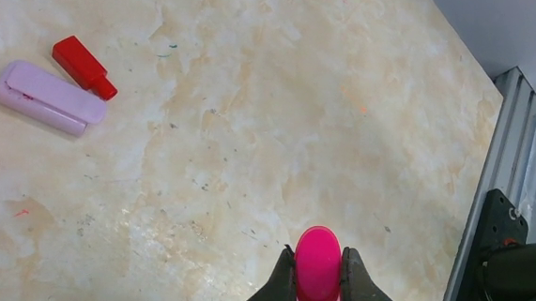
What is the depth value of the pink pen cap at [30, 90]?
Around 0.187 m.

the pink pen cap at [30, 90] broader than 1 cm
Yes.

